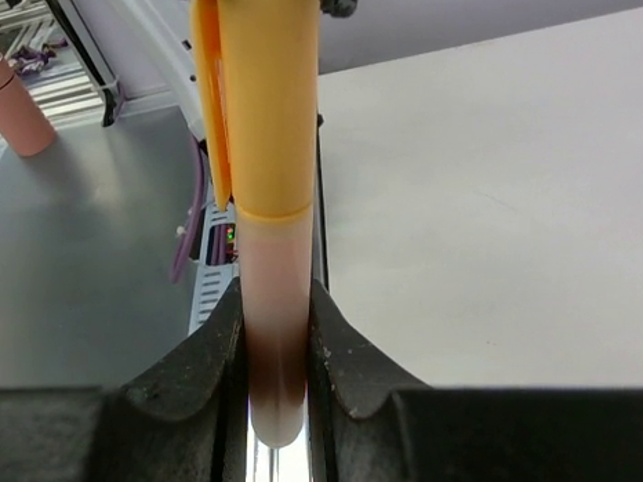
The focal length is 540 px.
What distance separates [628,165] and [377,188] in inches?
9.26

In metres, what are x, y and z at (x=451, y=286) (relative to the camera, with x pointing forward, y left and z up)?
(0.476, -0.112, -0.039)

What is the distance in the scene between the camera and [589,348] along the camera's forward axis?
418 millimetres

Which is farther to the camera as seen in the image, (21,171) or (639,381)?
(21,171)

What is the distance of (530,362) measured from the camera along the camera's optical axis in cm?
42.0

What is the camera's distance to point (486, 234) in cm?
50.2

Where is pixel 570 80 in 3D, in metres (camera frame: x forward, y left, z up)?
(0.612, -0.278, 0.179)

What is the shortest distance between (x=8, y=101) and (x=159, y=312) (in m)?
0.393

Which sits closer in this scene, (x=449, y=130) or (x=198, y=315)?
(x=198, y=315)

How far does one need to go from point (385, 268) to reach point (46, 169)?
49.8 cm

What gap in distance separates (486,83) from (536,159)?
14.0 cm

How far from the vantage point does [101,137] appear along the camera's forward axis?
28.80 inches

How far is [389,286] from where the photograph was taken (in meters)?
0.488

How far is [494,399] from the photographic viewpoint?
36 mm

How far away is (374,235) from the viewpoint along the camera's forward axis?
0.528 meters

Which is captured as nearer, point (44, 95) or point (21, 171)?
point (21, 171)

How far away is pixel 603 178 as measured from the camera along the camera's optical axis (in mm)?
516

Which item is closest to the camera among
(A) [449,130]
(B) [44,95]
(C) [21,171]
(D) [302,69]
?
(D) [302,69]

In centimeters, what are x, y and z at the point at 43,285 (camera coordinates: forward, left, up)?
(57.2, 30.5, -4.8)

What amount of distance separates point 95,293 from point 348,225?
27.1 centimetres

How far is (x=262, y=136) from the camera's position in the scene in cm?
8.2

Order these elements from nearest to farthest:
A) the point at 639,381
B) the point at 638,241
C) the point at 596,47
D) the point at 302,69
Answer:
the point at 302,69, the point at 639,381, the point at 638,241, the point at 596,47

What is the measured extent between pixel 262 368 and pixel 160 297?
1.450 feet
